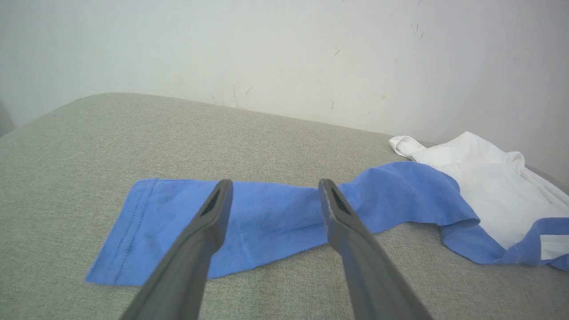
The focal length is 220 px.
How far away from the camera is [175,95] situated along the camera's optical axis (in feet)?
1.961

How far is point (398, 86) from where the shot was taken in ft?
1.829

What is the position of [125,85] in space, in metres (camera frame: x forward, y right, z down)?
(0.586, -0.425, -0.186)

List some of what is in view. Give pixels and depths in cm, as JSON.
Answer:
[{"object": "pale wall", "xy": [285, 54], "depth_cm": 52.7}, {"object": "sleeve", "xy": [267, 218], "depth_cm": 19.5}]

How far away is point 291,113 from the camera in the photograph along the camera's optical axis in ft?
2.015

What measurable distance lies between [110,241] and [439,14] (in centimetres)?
68.0

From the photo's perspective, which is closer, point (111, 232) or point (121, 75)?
point (111, 232)

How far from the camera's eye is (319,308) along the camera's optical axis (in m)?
0.159

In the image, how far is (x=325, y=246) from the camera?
0.640ft

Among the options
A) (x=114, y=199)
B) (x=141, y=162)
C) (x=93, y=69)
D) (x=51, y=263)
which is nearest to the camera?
(x=51, y=263)

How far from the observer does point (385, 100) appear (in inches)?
22.86

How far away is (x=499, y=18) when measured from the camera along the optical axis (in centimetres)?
45.4

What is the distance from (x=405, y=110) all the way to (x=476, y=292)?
507 mm

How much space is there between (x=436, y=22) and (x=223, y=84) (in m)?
0.524

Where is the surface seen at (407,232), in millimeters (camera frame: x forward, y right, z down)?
(222, 131, 82)

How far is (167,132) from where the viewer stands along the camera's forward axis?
0.313 meters

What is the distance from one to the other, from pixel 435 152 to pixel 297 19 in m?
0.392

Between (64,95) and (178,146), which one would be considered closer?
(178,146)
